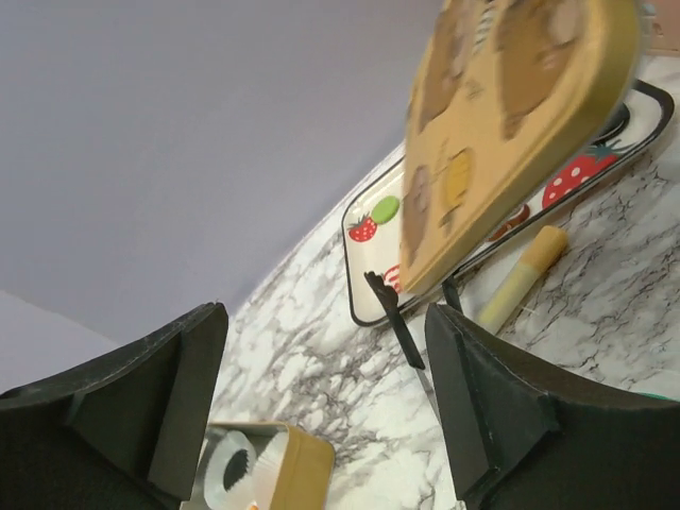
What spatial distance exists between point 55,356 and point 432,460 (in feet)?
2.073

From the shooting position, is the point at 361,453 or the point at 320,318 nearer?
the point at 361,453

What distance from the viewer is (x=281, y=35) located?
1.873 ft

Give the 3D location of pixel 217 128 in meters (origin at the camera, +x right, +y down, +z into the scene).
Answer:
(-0.188, -0.197, 0.618)

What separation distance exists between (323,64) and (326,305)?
34.8 centimetres

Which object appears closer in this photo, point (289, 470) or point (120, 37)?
point (289, 470)

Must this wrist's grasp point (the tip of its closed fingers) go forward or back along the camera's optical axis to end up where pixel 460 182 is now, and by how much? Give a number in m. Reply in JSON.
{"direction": "forward", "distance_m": 0.034}

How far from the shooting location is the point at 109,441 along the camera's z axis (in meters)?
0.075

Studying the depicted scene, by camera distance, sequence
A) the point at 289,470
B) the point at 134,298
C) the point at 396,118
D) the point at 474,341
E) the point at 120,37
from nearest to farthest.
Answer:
the point at 474,341 < the point at 289,470 < the point at 120,37 < the point at 396,118 < the point at 134,298

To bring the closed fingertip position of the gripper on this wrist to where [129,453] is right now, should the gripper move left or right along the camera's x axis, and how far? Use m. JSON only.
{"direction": "left", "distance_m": 0.036}

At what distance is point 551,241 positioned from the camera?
33.8cm

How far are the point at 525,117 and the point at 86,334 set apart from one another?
81.2cm

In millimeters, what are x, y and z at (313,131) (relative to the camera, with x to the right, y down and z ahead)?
(-46, -202, 651)

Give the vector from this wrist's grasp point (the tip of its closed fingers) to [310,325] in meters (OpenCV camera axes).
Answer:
(-0.037, 0.069, 0.412)

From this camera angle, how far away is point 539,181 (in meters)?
0.137

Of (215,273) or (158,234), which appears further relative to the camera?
(215,273)

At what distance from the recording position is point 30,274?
676mm

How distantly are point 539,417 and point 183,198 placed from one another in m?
0.675

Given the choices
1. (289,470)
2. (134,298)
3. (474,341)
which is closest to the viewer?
(474,341)

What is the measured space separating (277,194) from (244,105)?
15.0 centimetres

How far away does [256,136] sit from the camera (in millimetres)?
637

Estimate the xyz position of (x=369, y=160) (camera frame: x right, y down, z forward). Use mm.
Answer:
(43, -166, 696)

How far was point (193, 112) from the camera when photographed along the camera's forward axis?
600 millimetres

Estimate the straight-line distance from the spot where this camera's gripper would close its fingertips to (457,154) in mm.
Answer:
103

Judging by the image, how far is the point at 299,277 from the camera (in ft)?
2.180

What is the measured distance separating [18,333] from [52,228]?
171 millimetres

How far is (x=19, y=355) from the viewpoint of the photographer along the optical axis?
2.036ft
